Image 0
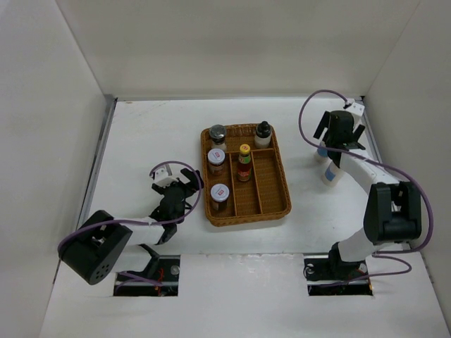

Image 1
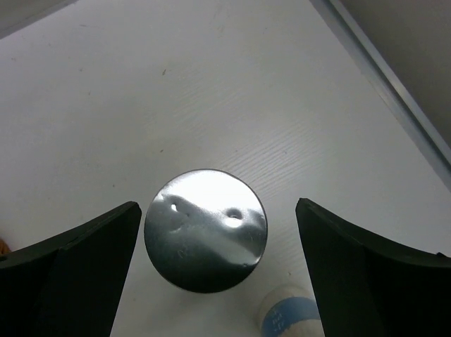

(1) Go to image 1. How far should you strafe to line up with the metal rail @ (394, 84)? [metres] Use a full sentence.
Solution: Centering the tool tip on the metal rail @ (394, 84) calls for a sideways translation of 0.189 m to the right.
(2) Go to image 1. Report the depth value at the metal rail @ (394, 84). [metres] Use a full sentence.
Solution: The metal rail @ (394, 84) is at a depth of 0.298 m.
